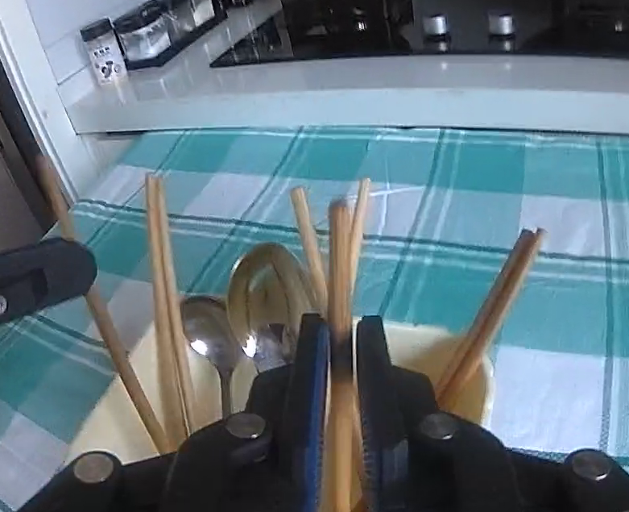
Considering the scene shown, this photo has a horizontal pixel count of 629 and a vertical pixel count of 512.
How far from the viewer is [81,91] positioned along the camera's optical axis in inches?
29.22

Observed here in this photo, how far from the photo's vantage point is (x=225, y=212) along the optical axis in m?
0.51

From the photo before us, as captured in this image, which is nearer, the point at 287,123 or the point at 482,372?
the point at 482,372

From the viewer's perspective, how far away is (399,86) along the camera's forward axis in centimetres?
52.0

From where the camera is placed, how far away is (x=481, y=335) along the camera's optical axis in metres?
0.18

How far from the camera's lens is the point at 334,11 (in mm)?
709

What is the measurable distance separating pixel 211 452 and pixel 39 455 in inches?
13.48

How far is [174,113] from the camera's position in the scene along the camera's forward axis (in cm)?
64.9

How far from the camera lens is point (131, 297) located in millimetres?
439

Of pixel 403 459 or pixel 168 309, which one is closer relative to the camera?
pixel 403 459

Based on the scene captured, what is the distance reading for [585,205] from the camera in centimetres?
39.6

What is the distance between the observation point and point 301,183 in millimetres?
516

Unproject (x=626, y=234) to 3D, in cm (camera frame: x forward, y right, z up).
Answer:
(35.9, 26.4, 1.2)

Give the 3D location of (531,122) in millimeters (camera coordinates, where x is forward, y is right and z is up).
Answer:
(478, 232, 139)

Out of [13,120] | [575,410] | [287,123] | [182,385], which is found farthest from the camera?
[13,120]

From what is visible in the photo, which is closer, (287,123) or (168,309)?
(168,309)

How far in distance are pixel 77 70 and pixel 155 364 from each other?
690 millimetres

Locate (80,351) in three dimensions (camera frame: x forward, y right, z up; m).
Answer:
(0.399, -0.207, -0.088)

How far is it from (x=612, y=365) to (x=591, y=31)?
0.47m

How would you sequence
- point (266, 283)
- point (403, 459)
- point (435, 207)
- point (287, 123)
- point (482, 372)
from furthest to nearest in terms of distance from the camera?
point (287, 123), point (435, 207), point (266, 283), point (482, 372), point (403, 459)

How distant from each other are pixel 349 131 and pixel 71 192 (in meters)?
0.51

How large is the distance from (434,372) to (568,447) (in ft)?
0.45

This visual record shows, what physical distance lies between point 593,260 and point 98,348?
1.374ft
